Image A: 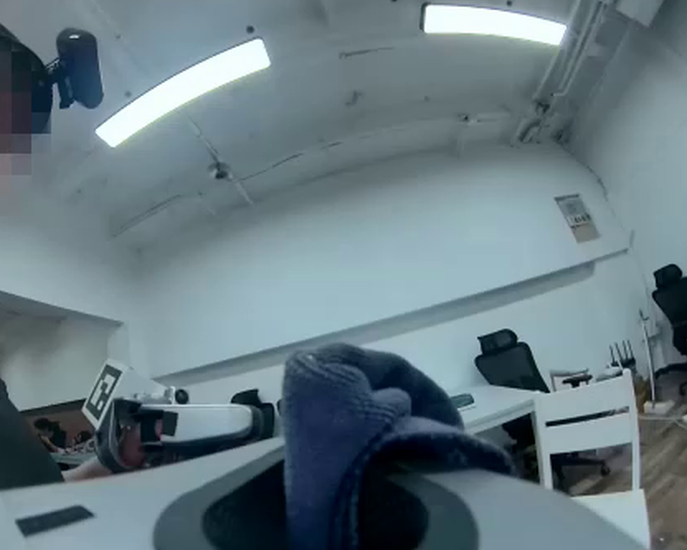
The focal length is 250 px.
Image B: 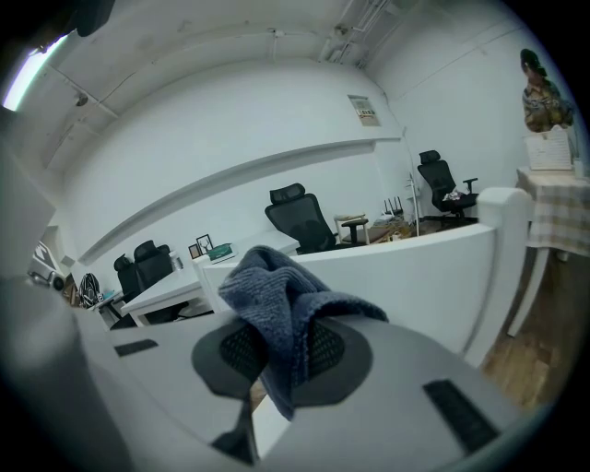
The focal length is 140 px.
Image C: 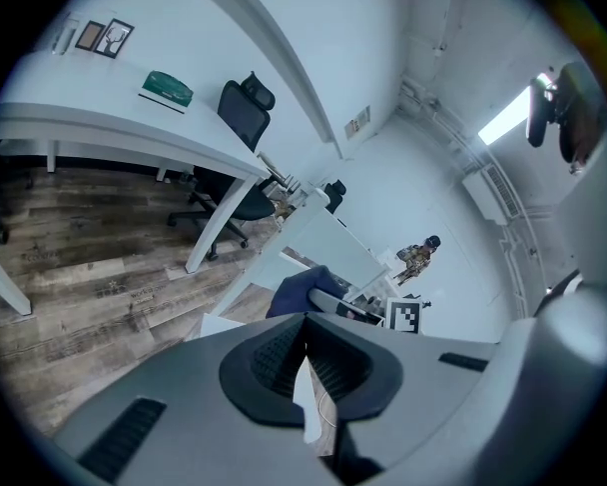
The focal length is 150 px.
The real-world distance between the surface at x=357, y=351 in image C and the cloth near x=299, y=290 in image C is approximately 22 centimeters.
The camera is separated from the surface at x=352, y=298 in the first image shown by 213 centimeters.
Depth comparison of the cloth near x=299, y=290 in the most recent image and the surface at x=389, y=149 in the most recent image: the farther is the surface at x=389, y=149 in the most recent image.
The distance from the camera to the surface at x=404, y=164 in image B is 171 centimeters.
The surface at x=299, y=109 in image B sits 128 centimeters from the camera.
